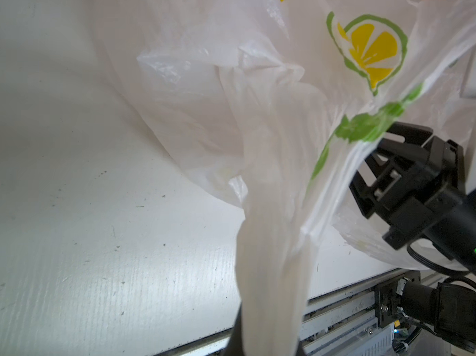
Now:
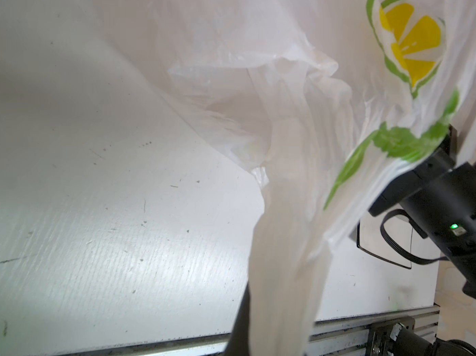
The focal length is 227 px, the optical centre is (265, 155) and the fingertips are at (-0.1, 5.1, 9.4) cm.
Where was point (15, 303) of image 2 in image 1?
[4, 353]
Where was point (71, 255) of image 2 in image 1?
[50, 295]
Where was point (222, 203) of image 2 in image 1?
[194, 210]
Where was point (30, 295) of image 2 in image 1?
[18, 341]
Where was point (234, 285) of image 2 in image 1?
[224, 283]
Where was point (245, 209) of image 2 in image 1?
[219, 210]
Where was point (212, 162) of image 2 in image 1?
[174, 175]
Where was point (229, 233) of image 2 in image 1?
[207, 236]
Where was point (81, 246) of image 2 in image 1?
[58, 284]
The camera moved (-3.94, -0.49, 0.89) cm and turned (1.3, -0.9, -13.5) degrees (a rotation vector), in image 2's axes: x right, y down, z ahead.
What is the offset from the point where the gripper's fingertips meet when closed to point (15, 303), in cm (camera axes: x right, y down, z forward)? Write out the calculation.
In image 1: (4, 353)
Lens distortion: small
With the camera's turn undone = (4, 353) rotated by (-1.3, 0.9, 13.5) degrees = (-31, 292)
Shift in x = -31 - 15 = -46 px
Pixels from centre = -31 - 265 = -296 px
Depth = (focal length · move right - pixels from centre · move ahead) / shift = (227 · (-3.94) - (-296) · 0.89) / (-46) = (-894.38 - (-263.44)) / (-46) = -630.94 / (-46) = 13.7 cm
Right of the camera ≈ -15.2 cm
Down from the camera ≈ 8.4 cm
From the fingertips = (right, down, depth) - fingertips = (-15.2, 8.4, 13.7) - (-0.1, 5.1, 9.4) = (-15.1, 3.3, 4.3) cm
Between the fingers? no
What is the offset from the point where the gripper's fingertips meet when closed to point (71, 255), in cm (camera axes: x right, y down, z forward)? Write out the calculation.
In image 1: (50, 295)
Lens distortion: small
With the camera's turn undone = (50, 295) rotated by (-1.3, 0.9, 13.5) degrees = (27, 246)
Shift in x = 27 - 71 = -44 px
Pixels from centre = 27 - 265 = -238 px
Depth = (focal length · move right - pixels from centre · move ahead) / shift = (227 · (-3.94) - (-238) · 0.89) / (-44) = (-894.38 - (-211.82)) / (-44) = -682.56 / (-44) = 15.5 cm
Right of the camera ≈ -13.4 cm
Down from the camera ≈ 6.4 cm
From the fingertips = (right, down, depth) - fingertips = (-13.4, 6.4, 15.5) - (-0.1, 5.1, 9.4) = (-13.3, 1.3, 6.1) cm
Between the fingers? no
